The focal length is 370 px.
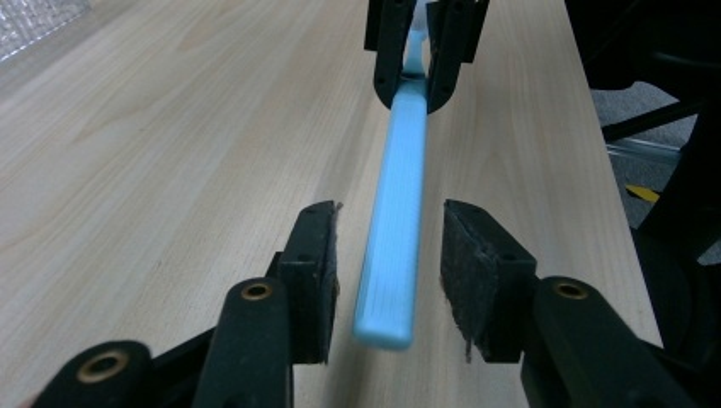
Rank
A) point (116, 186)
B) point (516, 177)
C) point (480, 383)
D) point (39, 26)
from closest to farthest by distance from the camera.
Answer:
point (480, 383) → point (116, 186) → point (516, 177) → point (39, 26)

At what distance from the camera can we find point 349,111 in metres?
0.206

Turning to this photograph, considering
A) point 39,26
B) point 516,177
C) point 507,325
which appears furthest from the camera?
point 39,26

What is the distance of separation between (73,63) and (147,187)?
114mm

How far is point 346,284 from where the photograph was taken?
0.142 m

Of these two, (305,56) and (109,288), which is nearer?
(109,288)

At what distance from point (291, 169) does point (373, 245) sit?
0.321 ft

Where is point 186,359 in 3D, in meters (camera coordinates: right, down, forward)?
(-0.030, 0.027, 0.063)

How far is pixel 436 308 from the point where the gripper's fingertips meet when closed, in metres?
0.045

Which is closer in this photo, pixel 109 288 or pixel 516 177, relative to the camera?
pixel 109 288

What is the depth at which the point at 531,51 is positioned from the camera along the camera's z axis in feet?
0.864

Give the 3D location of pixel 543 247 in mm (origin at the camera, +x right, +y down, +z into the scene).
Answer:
(80, 19, 160)

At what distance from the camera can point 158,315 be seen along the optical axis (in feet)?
0.422

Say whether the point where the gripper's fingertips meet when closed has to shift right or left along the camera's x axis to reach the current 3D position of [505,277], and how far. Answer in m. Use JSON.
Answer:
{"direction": "right", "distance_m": 0.017}

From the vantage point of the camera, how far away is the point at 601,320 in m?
0.057

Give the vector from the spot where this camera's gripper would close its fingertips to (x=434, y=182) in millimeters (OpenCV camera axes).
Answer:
(26, -18, 65)

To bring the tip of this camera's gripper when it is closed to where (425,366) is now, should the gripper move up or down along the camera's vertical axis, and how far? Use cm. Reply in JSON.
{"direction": "down", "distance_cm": 4.8}

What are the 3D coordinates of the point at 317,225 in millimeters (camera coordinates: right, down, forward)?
(-10, 5, 84)

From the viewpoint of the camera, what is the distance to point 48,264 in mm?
137

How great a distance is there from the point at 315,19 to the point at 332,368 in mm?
238

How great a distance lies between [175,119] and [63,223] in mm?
71

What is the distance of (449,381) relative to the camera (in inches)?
4.86

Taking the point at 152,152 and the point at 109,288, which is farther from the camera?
the point at 152,152

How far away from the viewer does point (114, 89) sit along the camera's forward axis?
0.658ft

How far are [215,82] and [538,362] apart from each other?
21.1 centimetres

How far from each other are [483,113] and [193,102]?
0.163 m

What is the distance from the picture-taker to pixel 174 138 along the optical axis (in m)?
0.182
